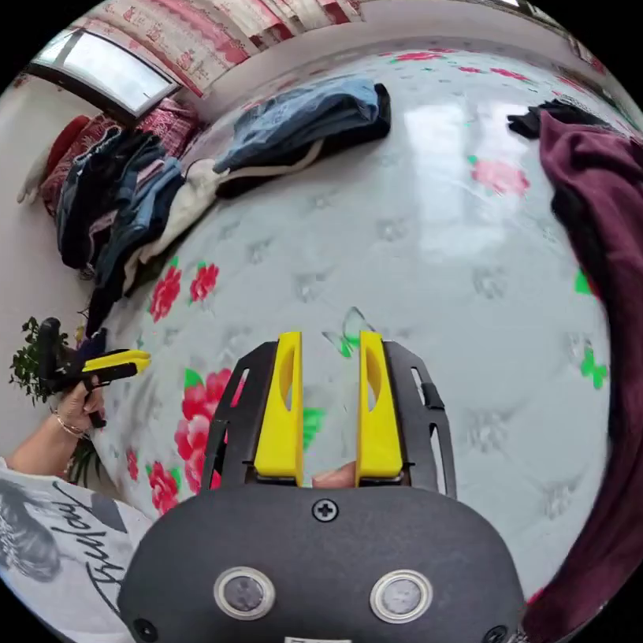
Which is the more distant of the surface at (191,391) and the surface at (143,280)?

surface at (143,280)

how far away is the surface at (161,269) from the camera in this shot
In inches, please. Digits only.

22.9

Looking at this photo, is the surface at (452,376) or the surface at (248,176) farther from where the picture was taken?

surface at (248,176)

